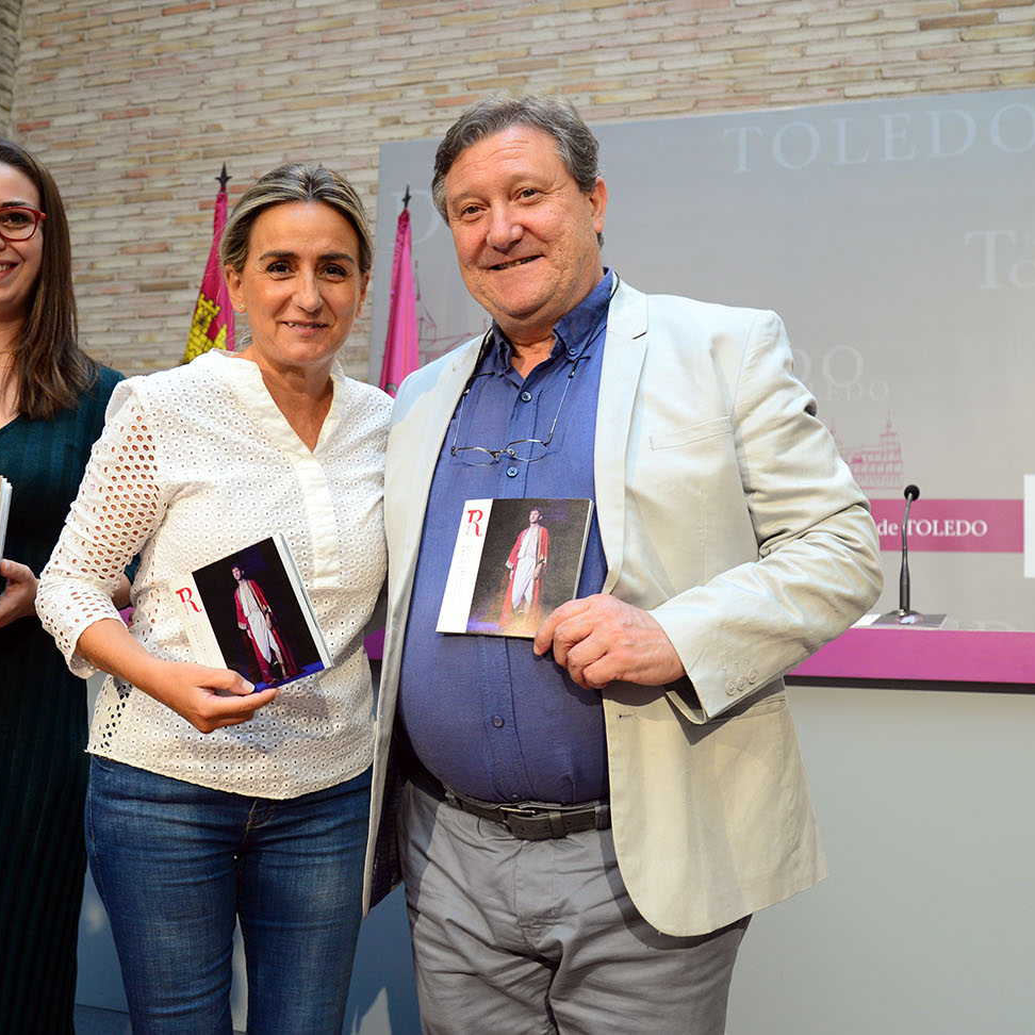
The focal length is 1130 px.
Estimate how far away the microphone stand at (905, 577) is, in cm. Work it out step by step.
Opposite edges: (907, 485), (904, 623)
Actual size ≈ 35.8 cm
Size in pixels = √((907 − 904)² + (623 − 485)²) = 138 px
Distance from the camera = focal length × actual size / size in pixels = 1130 × 35.8 / 138 = 293.1 cm
